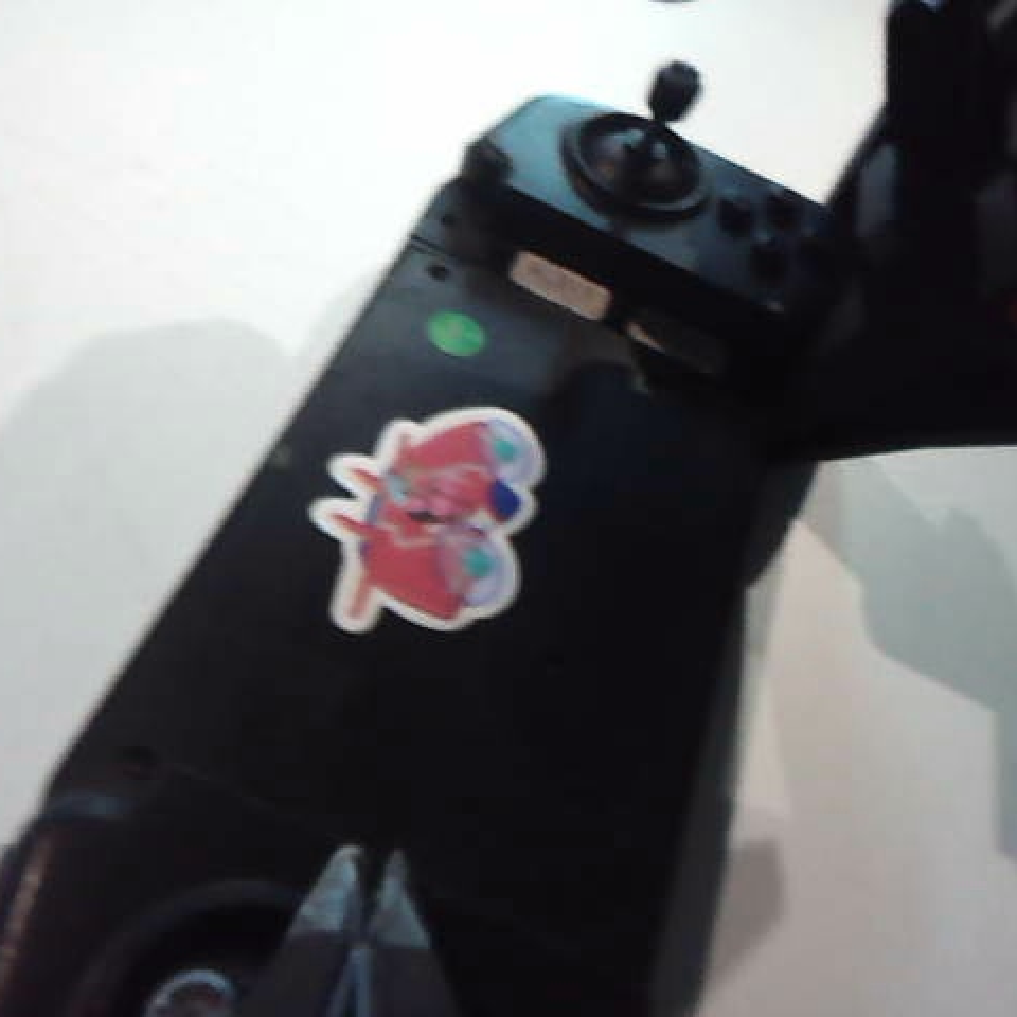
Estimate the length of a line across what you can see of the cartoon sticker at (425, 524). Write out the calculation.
Physical span ≈ 3.4 cm
Edges: (337, 539), (534, 507)
Span in pixels = √((534 − 337)² + (539 − 507)²) = 200 px
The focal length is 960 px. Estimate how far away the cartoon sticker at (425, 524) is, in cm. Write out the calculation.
Distance = focal length × physical span ÷ span in pixels = 960 × 3.4 ÷ 200 = 16.3 cm
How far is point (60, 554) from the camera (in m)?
0.16
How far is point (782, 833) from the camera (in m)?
0.18
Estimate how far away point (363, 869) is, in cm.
12.1
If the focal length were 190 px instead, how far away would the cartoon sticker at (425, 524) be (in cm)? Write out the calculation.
Distance = focal length × physical span ÷ span in pixels = 190 × 3.4 ÷ 200 = 3.2 cm
